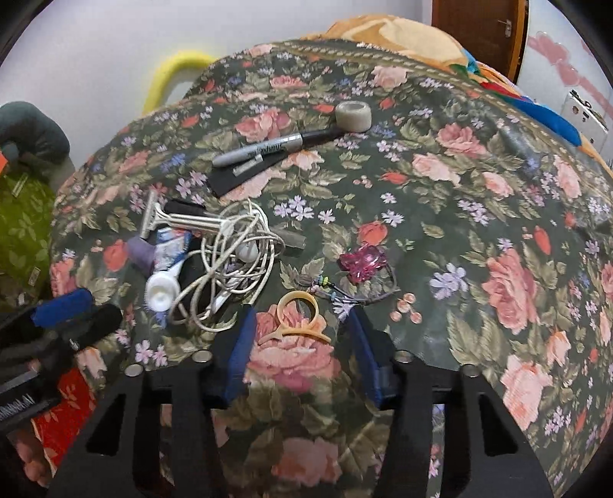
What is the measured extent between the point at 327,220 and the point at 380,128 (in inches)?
5.67

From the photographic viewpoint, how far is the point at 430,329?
11.2 centimetres

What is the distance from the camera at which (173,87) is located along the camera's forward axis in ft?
2.23

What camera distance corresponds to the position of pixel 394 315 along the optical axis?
11.9 cm

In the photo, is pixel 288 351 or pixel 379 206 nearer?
pixel 288 351

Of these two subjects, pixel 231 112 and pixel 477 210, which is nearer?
pixel 477 210

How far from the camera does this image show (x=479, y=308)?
0.364ft

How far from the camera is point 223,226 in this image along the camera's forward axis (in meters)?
0.14

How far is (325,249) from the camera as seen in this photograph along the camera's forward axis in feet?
0.49

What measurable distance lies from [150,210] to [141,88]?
869 millimetres

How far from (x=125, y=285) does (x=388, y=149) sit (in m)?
0.26

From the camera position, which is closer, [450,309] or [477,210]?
[450,309]

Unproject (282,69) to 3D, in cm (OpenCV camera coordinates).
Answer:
(-2.8, -31.6, 31.6)

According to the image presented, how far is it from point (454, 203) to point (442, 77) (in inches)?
8.70

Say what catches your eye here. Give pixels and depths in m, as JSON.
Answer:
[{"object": "pink clip", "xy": [364, 262], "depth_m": 0.141}]

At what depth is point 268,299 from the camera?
0.14 meters

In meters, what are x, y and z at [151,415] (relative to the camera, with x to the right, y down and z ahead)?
(-0.046, 0.051, 0.050)

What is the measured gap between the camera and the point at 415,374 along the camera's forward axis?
6.5cm
